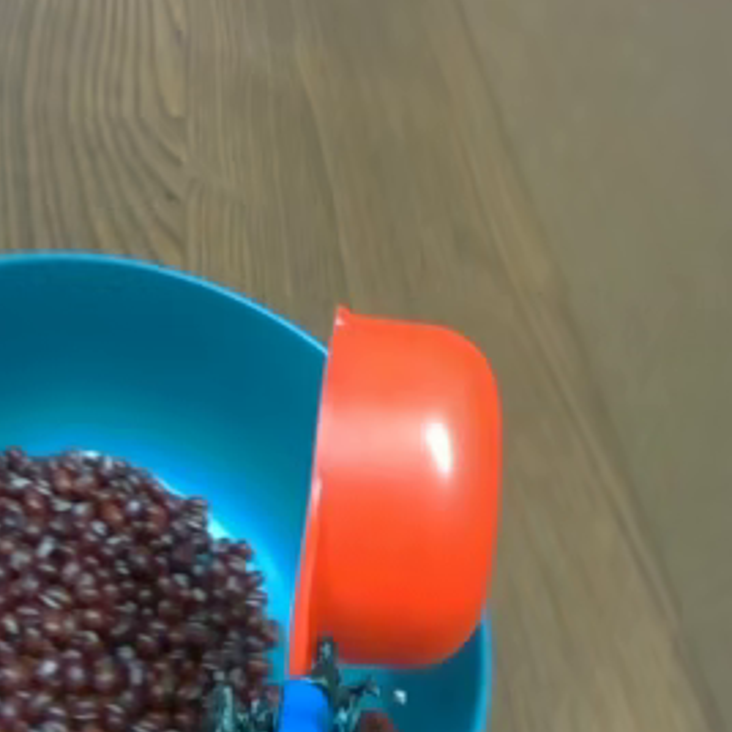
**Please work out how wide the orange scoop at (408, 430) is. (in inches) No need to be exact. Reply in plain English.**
The width of the orange scoop at (408, 430) is 1 in.

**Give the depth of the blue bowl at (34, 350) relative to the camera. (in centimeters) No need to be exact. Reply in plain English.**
The depth of the blue bowl at (34, 350) is 24 cm.

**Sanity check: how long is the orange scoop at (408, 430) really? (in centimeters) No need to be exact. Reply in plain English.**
Lengthwise, the orange scoop at (408, 430) comes in at around 5 cm.

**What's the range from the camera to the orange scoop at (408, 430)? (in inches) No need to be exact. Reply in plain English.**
The distance between the lens and the orange scoop at (408, 430) is 5 in.

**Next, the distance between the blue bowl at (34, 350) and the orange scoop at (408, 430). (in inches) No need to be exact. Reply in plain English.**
In the real scene, the blue bowl at (34, 350) and the orange scoop at (408, 430) are separated by 6 in, point to point.

